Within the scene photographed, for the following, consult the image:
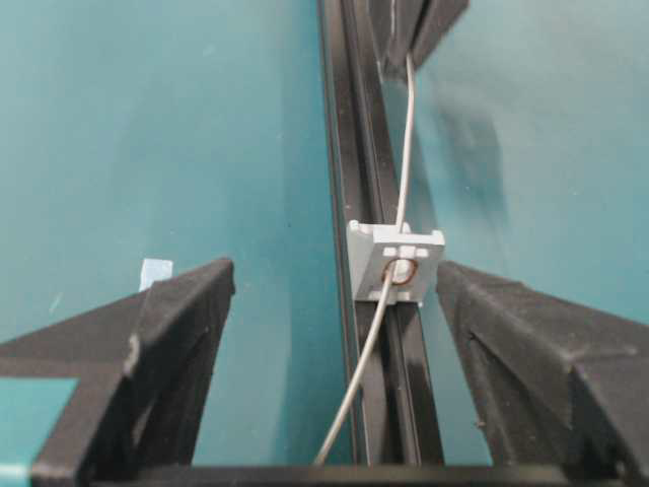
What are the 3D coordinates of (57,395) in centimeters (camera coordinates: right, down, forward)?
(-2.9, 1.6, 7.3)

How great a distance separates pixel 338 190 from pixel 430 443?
9.3cm

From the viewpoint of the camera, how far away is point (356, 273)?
18.6 centimetres

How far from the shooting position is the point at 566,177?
294 mm

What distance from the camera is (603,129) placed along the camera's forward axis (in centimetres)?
32.1

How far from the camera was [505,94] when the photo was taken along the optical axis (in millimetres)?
325

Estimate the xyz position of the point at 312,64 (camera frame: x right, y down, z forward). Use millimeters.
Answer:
(-4, -90, 315)

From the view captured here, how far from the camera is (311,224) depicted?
0.828ft

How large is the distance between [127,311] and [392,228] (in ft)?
0.302

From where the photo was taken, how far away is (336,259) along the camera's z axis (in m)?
0.220

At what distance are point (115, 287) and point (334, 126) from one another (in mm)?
96

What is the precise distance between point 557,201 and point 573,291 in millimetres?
48

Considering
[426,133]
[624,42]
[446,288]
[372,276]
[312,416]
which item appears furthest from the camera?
[624,42]

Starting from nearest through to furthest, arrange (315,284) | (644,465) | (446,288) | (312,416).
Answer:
(644,465)
(446,288)
(312,416)
(315,284)

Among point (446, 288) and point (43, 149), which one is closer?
point (446, 288)

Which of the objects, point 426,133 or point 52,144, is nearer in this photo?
point 52,144

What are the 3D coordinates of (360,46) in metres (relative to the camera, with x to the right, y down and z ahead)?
(0.016, -0.084, 0.267)

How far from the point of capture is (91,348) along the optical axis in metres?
0.085

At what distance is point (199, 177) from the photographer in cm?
25.8

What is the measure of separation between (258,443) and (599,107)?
24.7 cm

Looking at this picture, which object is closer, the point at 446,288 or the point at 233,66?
the point at 446,288

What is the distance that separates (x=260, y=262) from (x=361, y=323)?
6.5 cm

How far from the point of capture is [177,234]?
0.786 feet
